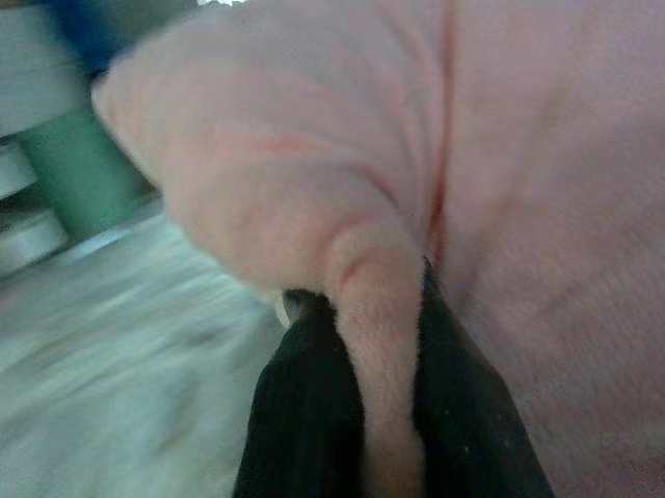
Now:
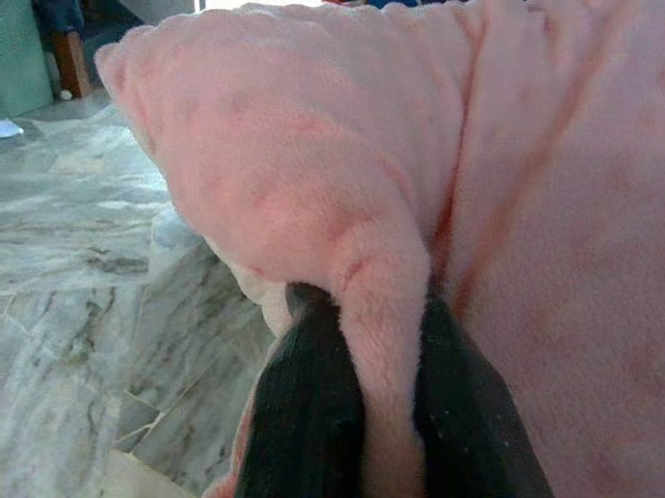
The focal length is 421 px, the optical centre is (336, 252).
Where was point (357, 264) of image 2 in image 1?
moved
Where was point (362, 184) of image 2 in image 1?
moved
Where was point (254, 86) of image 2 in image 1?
moved
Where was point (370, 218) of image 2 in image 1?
moved
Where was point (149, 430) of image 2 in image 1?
out of view
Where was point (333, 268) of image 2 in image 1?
moved
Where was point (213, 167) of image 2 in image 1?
moved
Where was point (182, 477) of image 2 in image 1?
out of view
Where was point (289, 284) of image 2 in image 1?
moved
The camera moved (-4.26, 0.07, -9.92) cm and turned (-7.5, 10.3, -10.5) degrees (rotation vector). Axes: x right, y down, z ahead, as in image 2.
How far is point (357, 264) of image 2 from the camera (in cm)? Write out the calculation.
Match in image 1: it moved, so can't triangulate
Estimated depth ≈ 6.3 cm
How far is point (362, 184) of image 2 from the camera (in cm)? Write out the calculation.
Match in image 1: it moved, so can't triangulate
Estimated depth ≈ 7.1 cm
